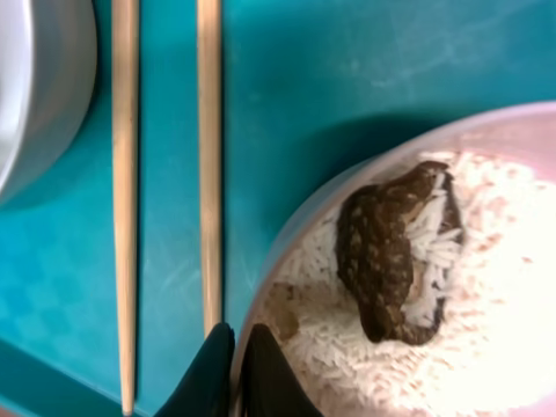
<question>Is the surface at [75, 266] at less than 100 millimeters from the camera?</question>
<answer>Nope</answer>
<question>What's the depth of the surface at [181, 203] in this frame in millimeters?</question>
<answer>121 millimeters</answer>
<question>In this picture, how far from the camera is the surface at [37, 248] in millimeters?</question>
<answer>130 millimeters</answer>
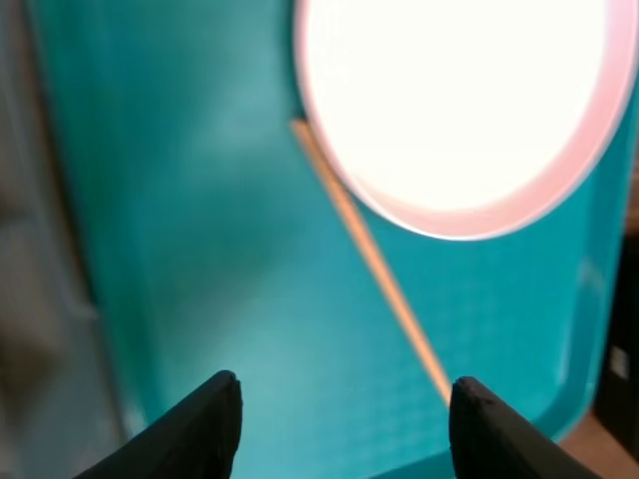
<question>Is the surface at [454, 189] at less than 400 millimeters from the camera?</question>
<answer>Yep</answer>
<question>What's the depth of the surface at [534, 309] in this frame in millimeters?</question>
<answer>283 millimeters</answer>
<question>In this picture, how far from the camera is the surface at [277, 254] in millimeters?</question>
<answer>220 millimeters</answer>
